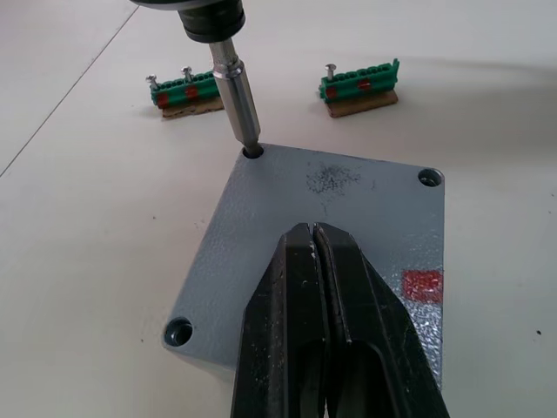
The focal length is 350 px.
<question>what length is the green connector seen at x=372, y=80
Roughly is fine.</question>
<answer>5cm</answer>
